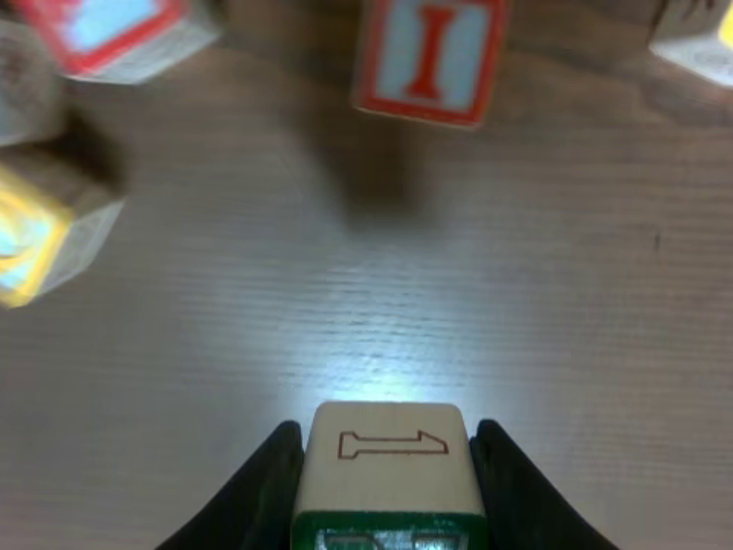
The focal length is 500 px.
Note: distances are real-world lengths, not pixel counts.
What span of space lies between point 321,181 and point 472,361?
0.080 meters

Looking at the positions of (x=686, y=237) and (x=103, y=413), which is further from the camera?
(x=103, y=413)

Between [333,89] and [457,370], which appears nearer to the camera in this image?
[333,89]

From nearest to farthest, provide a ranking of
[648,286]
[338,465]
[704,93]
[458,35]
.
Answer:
1. [338,465]
2. [458,35]
3. [704,93]
4. [648,286]

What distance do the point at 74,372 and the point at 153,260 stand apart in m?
0.053

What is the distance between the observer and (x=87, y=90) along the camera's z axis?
0.143 metres

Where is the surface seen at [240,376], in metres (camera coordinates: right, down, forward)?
(-0.044, 0.036, 0.175)

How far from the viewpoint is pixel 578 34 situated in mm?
137

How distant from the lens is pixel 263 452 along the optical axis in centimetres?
8.0

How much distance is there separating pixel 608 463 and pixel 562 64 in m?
0.145

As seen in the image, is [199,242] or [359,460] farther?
[199,242]

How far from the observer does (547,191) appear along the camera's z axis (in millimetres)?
152

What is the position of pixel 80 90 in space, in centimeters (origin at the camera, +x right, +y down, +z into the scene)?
(-8.2, -5.3, 14.3)

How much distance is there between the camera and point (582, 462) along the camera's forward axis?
0.186 metres

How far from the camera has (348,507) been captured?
0.070 meters

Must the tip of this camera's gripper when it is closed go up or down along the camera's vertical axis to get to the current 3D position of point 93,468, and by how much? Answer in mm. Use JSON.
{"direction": "down", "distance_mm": 39}

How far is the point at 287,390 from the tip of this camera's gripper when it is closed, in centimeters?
8.6

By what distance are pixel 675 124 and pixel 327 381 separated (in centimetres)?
13.8

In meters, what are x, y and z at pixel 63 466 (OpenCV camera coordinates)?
(-0.114, 0.072, 0.188)

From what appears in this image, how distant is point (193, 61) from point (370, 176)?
0.059 metres

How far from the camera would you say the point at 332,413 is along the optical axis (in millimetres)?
92

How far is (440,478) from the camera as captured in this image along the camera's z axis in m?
0.076

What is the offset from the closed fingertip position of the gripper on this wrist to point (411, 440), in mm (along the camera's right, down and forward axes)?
(6, -6, -12)

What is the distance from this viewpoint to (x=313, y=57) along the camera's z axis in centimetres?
14.0

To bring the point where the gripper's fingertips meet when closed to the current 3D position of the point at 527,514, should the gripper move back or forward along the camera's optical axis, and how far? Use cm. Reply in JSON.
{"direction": "back", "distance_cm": 3.4}

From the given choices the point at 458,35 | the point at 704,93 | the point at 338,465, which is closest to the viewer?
the point at 338,465

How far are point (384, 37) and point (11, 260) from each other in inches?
4.29
